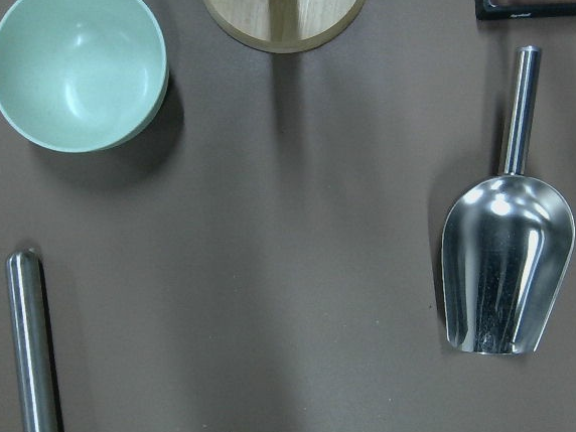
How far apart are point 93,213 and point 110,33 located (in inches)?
5.97

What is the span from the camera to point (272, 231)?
391 millimetres

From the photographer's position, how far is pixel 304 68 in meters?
0.393

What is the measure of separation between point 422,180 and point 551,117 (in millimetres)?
119

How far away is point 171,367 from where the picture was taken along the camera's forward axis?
392 mm

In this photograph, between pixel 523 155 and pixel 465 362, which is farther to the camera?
pixel 465 362

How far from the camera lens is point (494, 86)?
384 millimetres

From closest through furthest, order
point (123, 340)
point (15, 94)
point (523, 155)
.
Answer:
1. point (523, 155)
2. point (15, 94)
3. point (123, 340)

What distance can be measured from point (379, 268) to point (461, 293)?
2.63 inches

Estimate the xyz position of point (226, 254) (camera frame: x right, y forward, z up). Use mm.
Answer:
(-52, 392, -32)

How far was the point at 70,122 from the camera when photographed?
38.8 cm

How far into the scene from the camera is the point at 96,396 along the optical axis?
395mm

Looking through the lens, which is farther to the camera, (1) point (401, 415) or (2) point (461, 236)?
(1) point (401, 415)

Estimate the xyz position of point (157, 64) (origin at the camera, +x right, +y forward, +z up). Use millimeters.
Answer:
(-102, 367, 119)

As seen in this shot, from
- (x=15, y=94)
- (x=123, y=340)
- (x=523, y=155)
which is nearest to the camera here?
(x=523, y=155)

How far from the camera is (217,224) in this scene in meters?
0.393

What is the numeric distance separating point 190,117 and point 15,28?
0.472 ft

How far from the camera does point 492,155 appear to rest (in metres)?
0.383

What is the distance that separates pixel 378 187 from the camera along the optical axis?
0.387 m

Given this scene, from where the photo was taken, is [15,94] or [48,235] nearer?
[15,94]

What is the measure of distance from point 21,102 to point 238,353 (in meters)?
0.263

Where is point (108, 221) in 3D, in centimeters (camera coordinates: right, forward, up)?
(-15.2, 39.8, -0.4)

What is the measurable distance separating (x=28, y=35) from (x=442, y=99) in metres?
0.336
